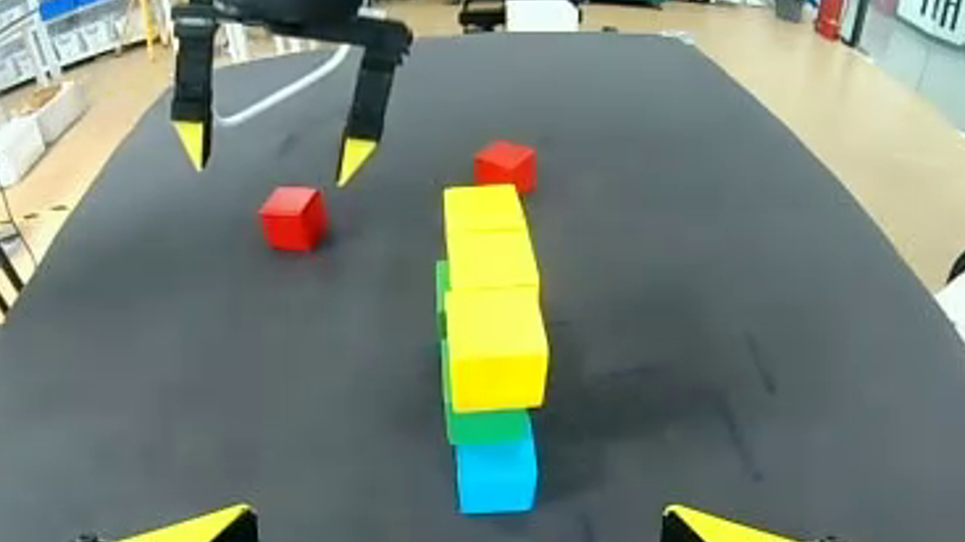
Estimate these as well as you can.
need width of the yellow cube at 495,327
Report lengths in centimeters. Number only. 2.9
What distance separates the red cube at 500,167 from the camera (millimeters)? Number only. 356
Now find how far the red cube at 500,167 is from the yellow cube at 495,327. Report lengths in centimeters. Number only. 20.9
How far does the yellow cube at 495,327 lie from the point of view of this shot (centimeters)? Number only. 17.5
